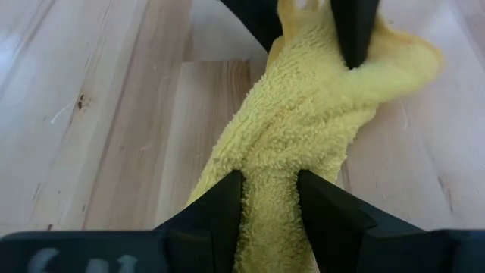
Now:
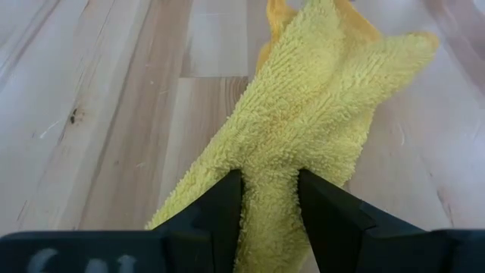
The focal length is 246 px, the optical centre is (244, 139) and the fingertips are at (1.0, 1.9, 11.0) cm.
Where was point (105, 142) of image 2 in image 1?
[111, 128]
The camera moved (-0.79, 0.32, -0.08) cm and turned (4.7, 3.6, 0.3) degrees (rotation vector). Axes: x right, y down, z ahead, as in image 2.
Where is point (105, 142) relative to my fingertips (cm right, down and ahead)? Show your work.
In image 1: (111, 128)
Lens distortion: small
Corrected for the turn = (111, 128) rotated by (-4.7, -3.6, -0.3) degrees = (90, 149)
Disparity in x = 90 - 105 = -15 px
Pixels from centre = 90 - 244 = -154 px
Depth = (focal length · move right - pixels from centre · move ahead) / disparity = (246 · (-0.79) - (-154) · (-0.08)) / (-15) = (-194.34 - 12.32) / (-15) = -206.66 / (-15) = 13.8 cm
Right of the camera = (x - centre x) · depth / focal length = (105 - 244) · 13.8 / 246 = -7.8 cm
Down from the camera = (y - centre y) · depth / focal length = (142 - 139) · 13.8 / 246 = 0.2 cm
Offset = (right, down, depth) - fingertips = (-7.8, 0.2, 13.8) - (1.0, 1.9, 11.0) = (-8.8, -1.7, 2.8) cm
If I closed now, would that point be between the fingertips? no
